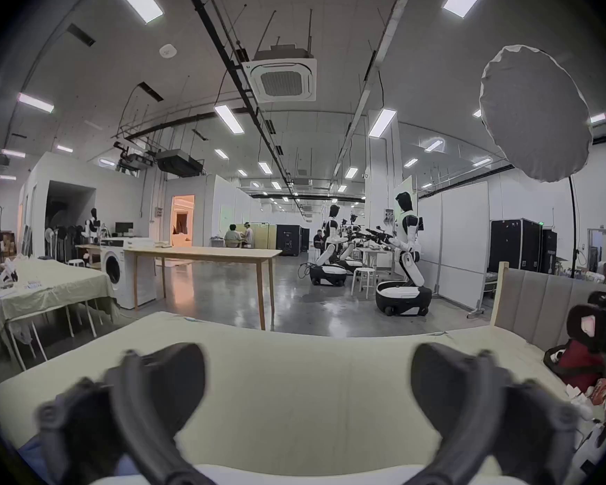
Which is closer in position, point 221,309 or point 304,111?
point 221,309

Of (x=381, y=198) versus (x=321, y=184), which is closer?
(x=381, y=198)

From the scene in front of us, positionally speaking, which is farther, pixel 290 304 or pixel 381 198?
pixel 381 198

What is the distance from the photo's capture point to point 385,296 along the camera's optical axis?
2.196 metres

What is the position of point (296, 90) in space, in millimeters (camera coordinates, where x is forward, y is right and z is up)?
(2605, -125, 2459)

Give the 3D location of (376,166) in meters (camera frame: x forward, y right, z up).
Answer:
(5.597, 2.256, 2.376)

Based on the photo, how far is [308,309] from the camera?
248.6cm

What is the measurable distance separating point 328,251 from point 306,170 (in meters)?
6.559

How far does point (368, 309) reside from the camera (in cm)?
243.9

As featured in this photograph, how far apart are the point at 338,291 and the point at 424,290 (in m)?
1.575

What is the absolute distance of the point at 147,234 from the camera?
5842 millimetres

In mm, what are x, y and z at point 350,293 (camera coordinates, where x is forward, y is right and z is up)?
(3233, 805, -864)

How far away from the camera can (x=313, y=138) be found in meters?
7.398

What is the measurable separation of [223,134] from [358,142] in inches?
213.75

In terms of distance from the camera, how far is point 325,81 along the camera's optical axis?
13.844ft

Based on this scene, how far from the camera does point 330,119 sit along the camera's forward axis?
6.103m

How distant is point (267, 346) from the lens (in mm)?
741

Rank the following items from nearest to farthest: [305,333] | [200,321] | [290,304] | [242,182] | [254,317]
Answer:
[200,321] < [305,333] < [254,317] < [290,304] < [242,182]

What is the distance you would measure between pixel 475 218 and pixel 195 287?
180.89 inches

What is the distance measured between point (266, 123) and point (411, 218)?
20.717ft

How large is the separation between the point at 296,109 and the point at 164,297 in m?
6.446

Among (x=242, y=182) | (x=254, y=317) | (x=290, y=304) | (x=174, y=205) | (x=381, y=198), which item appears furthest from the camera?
(x=242, y=182)

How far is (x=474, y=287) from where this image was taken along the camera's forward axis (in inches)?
77.14
